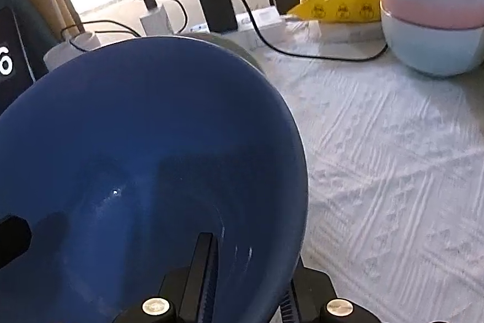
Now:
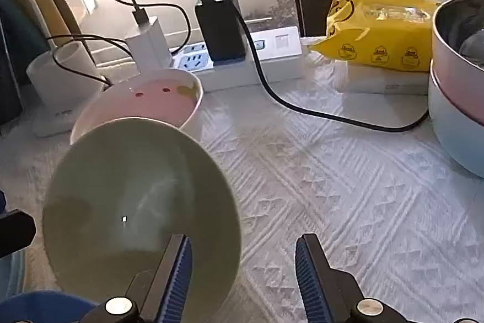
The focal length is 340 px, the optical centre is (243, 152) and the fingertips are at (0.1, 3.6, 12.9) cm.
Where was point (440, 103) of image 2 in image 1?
[391, 25]
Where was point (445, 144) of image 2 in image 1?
[401, 56]
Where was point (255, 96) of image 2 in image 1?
[250, 54]
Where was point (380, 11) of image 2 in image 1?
out of view
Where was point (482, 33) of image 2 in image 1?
out of view
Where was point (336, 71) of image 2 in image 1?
[310, 30]
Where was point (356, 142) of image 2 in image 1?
[334, 71]
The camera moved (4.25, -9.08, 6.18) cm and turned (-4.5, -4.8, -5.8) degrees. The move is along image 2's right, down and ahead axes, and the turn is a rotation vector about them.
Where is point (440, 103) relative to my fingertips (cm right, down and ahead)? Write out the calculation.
In image 1: (391, 25)
Lens distortion: too large to triangulate
Estimated depth ≈ 19.1 cm
Right of the camera ≈ 12.7 cm
Down from the camera ≈ -3.1 cm
From the fingertips = (right, down, depth) - fingertips = (12.7, -3.1, 19.1) - (0.1, 3.6, 12.9) = (12.6, -6.7, 6.2) cm
Is that point where the fingertips would close? no
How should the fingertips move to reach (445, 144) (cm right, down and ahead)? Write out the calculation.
In image 1: (401, 56)
Lens distortion: too large to triangulate
Estimated depth ≈ 20.8 cm
Right of the camera ≈ 14.2 cm
Down from the camera ≈ -0.5 cm
From the fingertips = (right, down, depth) - fingertips = (14.2, -0.5, 20.8) - (0.1, 3.6, 12.9) = (14.1, -4.1, 7.9) cm
Is that point where the fingertips would close? no
